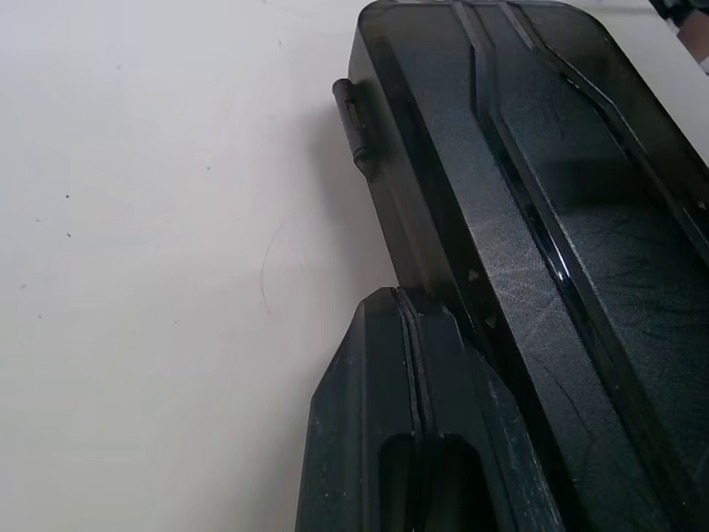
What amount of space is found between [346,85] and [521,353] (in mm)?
86

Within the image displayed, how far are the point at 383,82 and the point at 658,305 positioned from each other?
76mm

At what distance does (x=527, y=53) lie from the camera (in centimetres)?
11.6

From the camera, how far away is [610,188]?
9.5cm

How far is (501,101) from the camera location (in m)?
0.10

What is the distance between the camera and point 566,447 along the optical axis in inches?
2.64

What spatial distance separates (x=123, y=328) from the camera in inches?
3.76

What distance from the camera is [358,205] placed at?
124 millimetres

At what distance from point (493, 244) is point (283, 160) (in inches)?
2.73

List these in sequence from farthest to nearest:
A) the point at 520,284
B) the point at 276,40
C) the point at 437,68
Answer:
the point at 276,40, the point at 437,68, the point at 520,284

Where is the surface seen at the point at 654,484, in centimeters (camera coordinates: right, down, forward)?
(4.5, 3.3, 6.5)

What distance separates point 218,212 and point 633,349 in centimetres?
9.7

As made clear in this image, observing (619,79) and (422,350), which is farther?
(619,79)

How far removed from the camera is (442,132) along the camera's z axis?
9.6 cm

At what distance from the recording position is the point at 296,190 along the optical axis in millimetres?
122

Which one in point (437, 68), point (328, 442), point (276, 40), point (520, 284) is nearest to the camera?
point (328, 442)

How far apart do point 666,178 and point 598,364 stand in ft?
0.18

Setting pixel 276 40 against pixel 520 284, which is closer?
pixel 520 284

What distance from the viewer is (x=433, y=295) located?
0.09m

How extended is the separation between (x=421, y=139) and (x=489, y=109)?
2.0cm

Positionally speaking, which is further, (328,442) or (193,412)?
(193,412)

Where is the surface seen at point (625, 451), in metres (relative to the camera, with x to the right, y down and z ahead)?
(0.042, 0.029, 0.067)

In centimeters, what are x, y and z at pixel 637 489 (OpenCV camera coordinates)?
(4.2, 3.3, 6.5)
